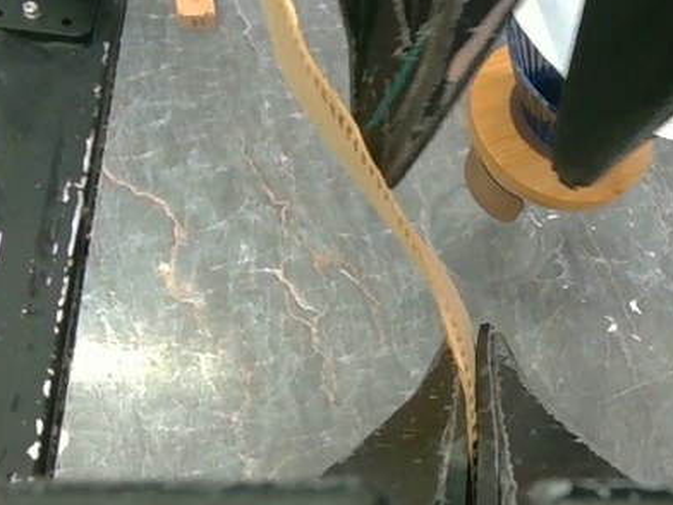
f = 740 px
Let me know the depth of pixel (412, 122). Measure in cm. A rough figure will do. 14 centimeters
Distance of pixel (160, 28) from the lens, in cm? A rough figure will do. 54 centimeters
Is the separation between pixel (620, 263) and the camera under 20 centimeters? No
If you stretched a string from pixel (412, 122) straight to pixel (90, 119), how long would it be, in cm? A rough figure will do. 41 centimeters
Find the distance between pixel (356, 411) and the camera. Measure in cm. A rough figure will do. 44 centimeters
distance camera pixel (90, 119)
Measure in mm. 507 millimeters
